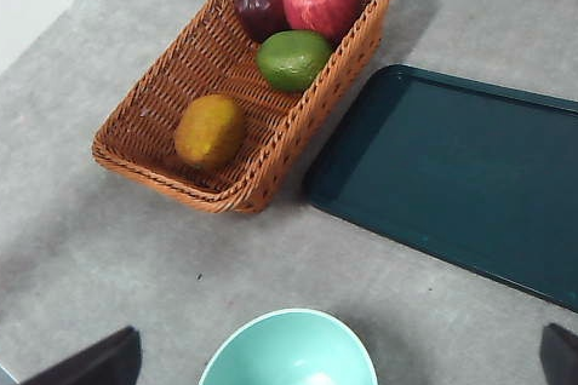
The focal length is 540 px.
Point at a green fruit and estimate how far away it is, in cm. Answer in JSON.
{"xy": [295, 57], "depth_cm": 48.4}
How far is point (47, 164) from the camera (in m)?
0.605
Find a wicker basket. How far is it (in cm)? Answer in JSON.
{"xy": [150, 92], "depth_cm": 52.9}
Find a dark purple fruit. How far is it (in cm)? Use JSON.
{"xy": [259, 5], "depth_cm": 52.6}
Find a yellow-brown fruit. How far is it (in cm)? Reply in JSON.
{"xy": [210, 130], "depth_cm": 47.7}
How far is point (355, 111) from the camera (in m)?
0.502
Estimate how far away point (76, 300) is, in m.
0.490
